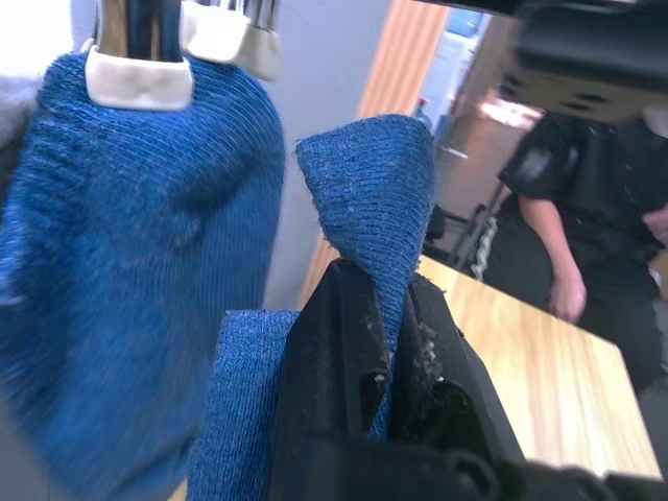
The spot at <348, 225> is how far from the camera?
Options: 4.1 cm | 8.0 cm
8.0 cm
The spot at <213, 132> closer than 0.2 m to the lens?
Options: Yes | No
Yes
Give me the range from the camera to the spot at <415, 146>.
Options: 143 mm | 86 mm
86 mm
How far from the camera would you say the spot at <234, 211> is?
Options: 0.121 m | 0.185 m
0.121 m
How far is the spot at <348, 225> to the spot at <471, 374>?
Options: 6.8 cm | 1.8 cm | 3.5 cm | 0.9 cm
3.5 cm
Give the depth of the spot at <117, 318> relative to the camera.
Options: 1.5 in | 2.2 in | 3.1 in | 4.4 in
4.4 in
